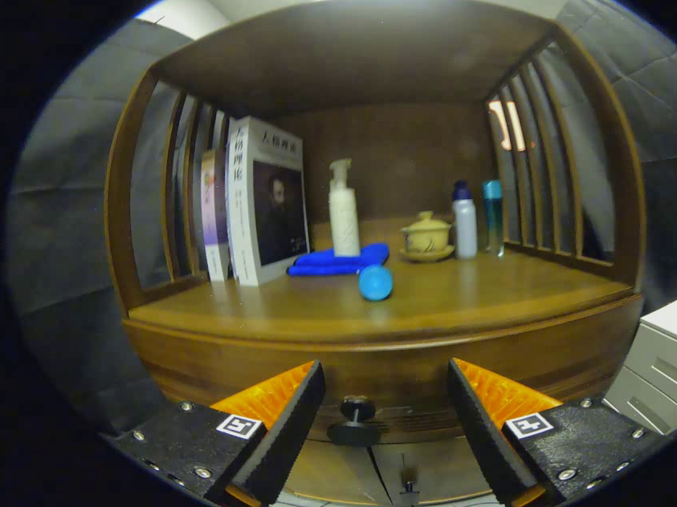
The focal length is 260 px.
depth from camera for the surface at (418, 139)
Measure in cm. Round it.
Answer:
Roughly 46 cm.
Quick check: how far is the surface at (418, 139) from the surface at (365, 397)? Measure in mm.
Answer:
Roughly 503 mm.
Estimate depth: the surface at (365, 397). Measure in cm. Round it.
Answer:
Roughly 16 cm.
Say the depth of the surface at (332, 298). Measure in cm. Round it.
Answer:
Roughly 27 cm.
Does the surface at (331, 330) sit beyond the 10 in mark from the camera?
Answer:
No.
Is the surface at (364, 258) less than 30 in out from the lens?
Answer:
Yes.
